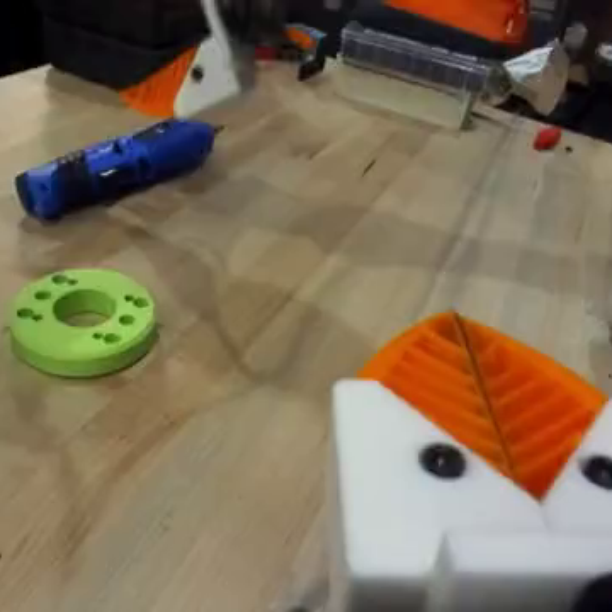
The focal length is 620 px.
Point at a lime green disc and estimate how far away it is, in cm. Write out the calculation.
Position in the image: (84, 330)
Edge pixels: (11, 323), (155, 323)
Size in the image = 155 - 11 = 144 px
True size ~ 8.4 cm
Distance from the camera = focal length * true size / size in the image = 620 * 8.4 / 144 = 36.2 cm
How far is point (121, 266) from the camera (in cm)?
46.6
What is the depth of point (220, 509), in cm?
31.8
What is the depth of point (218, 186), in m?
0.59
